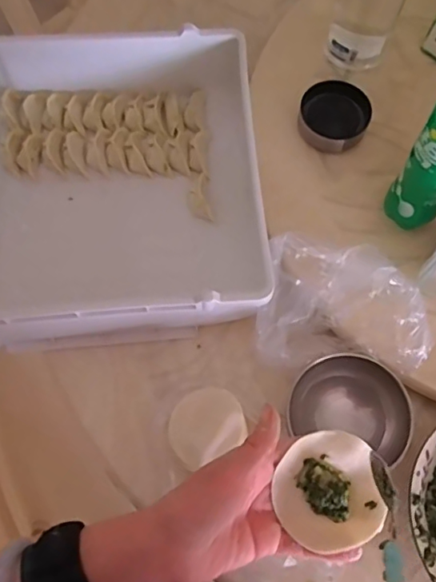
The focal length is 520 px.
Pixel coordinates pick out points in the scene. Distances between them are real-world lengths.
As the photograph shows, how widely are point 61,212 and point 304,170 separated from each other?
303 mm

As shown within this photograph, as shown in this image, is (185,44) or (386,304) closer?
(386,304)

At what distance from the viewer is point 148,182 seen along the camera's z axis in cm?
66.0

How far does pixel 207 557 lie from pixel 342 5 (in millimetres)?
634

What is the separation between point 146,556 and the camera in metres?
0.309

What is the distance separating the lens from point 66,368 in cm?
59.3

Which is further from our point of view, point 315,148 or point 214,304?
point 315,148

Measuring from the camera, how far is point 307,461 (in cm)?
35.3

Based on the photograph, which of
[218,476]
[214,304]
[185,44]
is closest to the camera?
[218,476]

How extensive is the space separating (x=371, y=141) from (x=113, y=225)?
33.7 cm

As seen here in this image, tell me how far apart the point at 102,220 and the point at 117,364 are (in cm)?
18.2

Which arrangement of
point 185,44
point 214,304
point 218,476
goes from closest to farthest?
point 218,476, point 214,304, point 185,44

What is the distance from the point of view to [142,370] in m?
0.585

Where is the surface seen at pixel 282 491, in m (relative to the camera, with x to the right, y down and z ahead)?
(0.044, 0.137, 0.354)

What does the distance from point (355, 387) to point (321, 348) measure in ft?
0.194

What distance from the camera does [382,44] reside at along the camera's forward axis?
27.19 inches

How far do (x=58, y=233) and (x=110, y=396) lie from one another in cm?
21.4

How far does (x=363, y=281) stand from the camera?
0.535m

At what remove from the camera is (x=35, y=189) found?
66.6 cm

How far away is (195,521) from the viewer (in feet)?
1.035

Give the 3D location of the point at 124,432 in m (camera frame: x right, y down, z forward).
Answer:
(-0.100, 0.151, 0.558)

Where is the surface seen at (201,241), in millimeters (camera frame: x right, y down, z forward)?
(-21, -62, 658)
